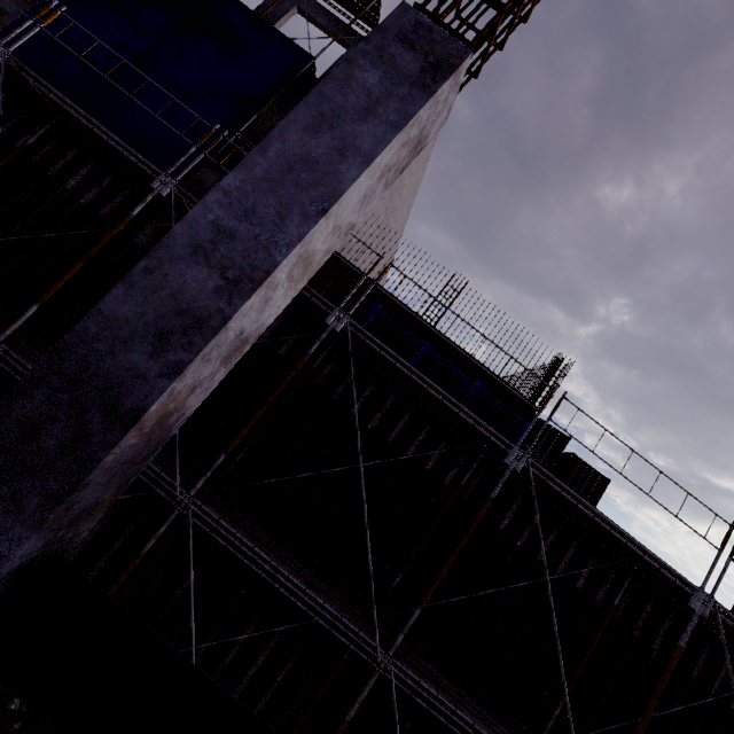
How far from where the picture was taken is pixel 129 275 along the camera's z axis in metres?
2.04

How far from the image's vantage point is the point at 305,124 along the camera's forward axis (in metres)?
2.30

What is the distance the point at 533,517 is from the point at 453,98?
7.88 metres

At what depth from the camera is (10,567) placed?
70.7 inches

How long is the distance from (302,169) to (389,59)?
3.33ft

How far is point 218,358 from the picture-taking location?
7.47 ft

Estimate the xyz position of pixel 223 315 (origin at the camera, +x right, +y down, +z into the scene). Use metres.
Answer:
(-0.81, -0.29, 2.05)

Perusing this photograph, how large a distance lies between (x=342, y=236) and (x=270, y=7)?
1885 cm

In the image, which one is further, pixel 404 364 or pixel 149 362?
pixel 404 364

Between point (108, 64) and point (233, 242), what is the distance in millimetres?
15836

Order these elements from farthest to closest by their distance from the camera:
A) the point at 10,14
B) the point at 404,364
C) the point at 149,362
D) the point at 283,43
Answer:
the point at 10,14
the point at 283,43
the point at 404,364
the point at 149,362

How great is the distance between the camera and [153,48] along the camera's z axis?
40.9 feet

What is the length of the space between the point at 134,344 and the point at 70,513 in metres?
0.96

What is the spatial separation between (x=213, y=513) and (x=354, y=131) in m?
5.69

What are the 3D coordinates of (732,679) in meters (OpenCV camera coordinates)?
(6.07, 5.19, 6.10)

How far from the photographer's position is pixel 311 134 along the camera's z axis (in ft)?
7.52

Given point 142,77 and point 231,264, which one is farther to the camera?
point 142,77

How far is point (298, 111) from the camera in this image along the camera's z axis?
2309 millimetres

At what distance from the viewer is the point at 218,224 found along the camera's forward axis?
84.2 inches

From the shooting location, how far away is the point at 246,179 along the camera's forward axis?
7.22ft

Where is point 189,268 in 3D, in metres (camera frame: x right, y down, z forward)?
(-1.00, -0.56, 2.08)

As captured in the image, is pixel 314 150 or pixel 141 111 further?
pixel 141 111

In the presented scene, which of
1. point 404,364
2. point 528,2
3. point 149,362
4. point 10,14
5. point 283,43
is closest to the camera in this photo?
point 149,362
